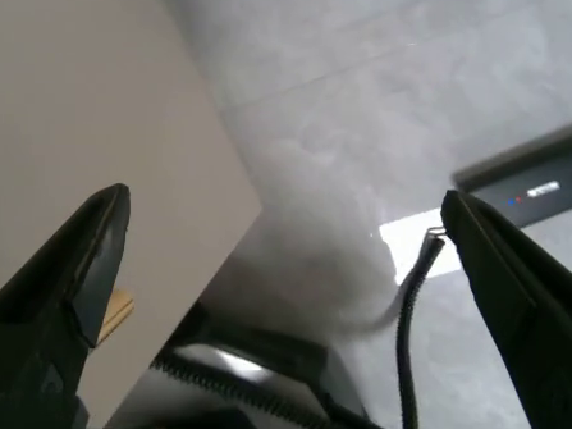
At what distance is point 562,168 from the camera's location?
65.8 centimetres

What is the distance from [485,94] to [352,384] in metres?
0.57

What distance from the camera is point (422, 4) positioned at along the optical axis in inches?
25.31

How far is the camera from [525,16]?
0.64m

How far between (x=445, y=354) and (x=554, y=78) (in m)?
0.50

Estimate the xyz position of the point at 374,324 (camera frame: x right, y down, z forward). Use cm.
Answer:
(16.1, 20.4, 79.0)

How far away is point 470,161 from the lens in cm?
70.3

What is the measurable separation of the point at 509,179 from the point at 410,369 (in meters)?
0.37

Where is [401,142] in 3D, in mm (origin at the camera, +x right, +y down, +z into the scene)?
(187, -117, 699)

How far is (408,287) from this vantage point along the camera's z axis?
2.447 ft

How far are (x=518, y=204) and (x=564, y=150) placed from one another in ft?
0.34

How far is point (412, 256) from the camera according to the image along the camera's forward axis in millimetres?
745

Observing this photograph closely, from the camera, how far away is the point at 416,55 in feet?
2.17

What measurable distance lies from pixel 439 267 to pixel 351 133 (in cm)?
27.4

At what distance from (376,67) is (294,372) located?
1.558 ft

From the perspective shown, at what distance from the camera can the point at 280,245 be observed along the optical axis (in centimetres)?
73.6

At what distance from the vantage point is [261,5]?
65.6cm

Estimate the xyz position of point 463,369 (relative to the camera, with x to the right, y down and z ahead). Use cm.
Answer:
(33.0, 29.0, 80.7)
